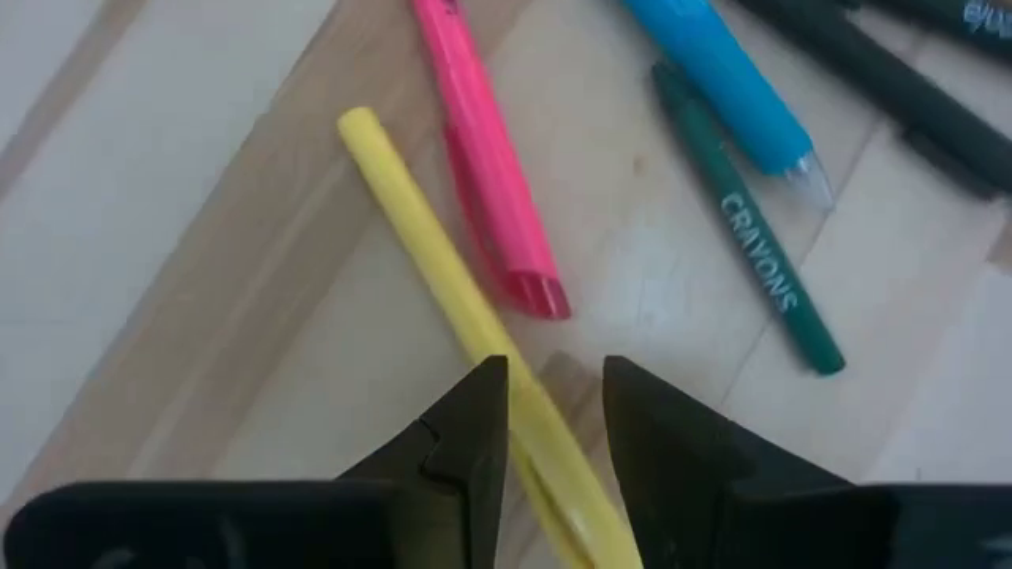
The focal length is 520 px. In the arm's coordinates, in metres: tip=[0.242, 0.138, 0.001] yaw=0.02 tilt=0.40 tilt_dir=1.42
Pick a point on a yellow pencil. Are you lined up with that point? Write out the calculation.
Yellow pencil: pixel (459, 301)
Going straight down, the gripper lands at: (545, 367)
Error right in the picture ≈ -0.021 m
Error up in the picture ≈ 0.016 m
Picture right, in the arm's axes = (cos(yaw), sin(yaw)) = (cos(0.02), sin(0.02)) = (1.000, 0.020)
Picture up, in the arm's axes = (-sin(yaw), cos(yaw)) = (-0.020, 1.000)
Move = error right · picture right + error up · picture up = -0.021 · (1.000, 0.020) + 0.016 · (-0.020, 1.000) = (-0.021, 0.016) m
Target = tip + move = (0.242, 0.138) + (-0.021, 0.016) = (0.221, 0.154) m
Length of the move = √((-0.021)² + 0.016²) = 0.026 m
Lined up (within 0.02 m)? 0.026 ≥ 0.02, so no
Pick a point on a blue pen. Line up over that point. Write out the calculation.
Blue pen: pixel (720, 71)
Going straight down, the gripper lands at: (545, 367)
Error right in the picture ≈ 0.040 m
Error up in the picture ≈ 0.070 m
Picture right, in the arm's axes = (cos(yaw), sin(yaw)) = (cos(0.02), sin(0.02)) = (1.000, 0.020)
Picture up, in the arm's axes = (-sin(yaw), cos(yaw)) = (-0.020, 1.000)
Move = error right · picture right + error up · picture up = 0.040 · (1.000, 0.020) + 0.070 · (-0.020, 1.000) = (0.039, 0.071) m
Target = tip + move = (0.242, 0.138) + (0.039, 0.071) = (0.281, 0.209) m
Length of the move = √(0.039² + 0.071²) = 0.081 m
Lined up before moving (within 0.02 m)? 0.081 ≥ 0.02, so no
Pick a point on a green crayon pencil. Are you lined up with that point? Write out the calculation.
Green crayon pencil: pixel (759, 271)
Going straight down, the gripper lands at: (545, 367)
Error right in the picture ≈ 0.053 m
Error up in the picture ≈ 0.023 m
Picture right, in the arm's axes = (cos(yaw), sin(yaw)) = (cos(0.02), sin(0.02)) = (1.000, 0.020)
Picture up, in the arm's axes = (-sin(yaw), cos(yaw)) = (-0.020, 1.000)
Move = error right · picture right + error up · picture up = 0.053 · (1.000, 0.020) + 0.023 · (-0.020, 1.000) = (0.053, 0.024) m
Target = tip + move = (0.242, 0.138) + (0.053, 0.024) = (0.295, 0.162) m
Length of the move = √(0.053² + 0.024²) = 0.058 m
Lined up (within 0.02 m)? 0.058 ≥ 0.02, so no
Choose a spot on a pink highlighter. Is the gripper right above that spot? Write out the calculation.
Pink highlighter: pixel (481, 150)
Going straight down, the gripper lands at: (545, 367)
Error right in the picture ≈ -0.015 m
Error up in the picture ≈ 0.050 m
Picture right, in the arm's axes = (cos(yaw), sin(yaw)) = (cos(0.02), sin(0.02)) = (1.000, 0.020)
Picture up, in the arm's axes = (-sin(yaw), cos(yaw)) = (-0.020, 1.000)
Move = error right · picture right + error up · picture up = -0.015 · (1.000, 0.020) + 0.050 · (-0.020, 1.000) = (-0.016, 0.050) m
Target = tip + move = (0.242, 0.138) + (-0.016, 0.050) = (0.226, 0.188) m
Length of the move = √((-0.016)² + 0.050²) = 0.052 m
Lined up (within 0.02 m)? 0.052 ≥ 0.02, so no
